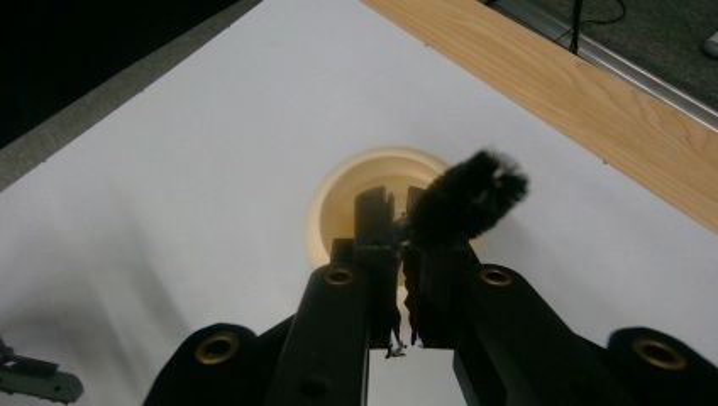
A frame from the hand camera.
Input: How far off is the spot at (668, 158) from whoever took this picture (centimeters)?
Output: Looks like 31.5 centimeters.
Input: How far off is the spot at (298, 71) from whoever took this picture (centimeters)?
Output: Looks like 39.0 centimeters.
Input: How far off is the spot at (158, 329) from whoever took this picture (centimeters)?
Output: Looks like 30.4 centimeters.
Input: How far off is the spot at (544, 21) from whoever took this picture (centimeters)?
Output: Looks like 122.3 centimeters.
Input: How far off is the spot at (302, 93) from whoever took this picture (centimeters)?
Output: Looks like 37.7 centimeters.
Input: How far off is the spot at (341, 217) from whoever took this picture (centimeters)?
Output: Looks like 23.2 centimeters.
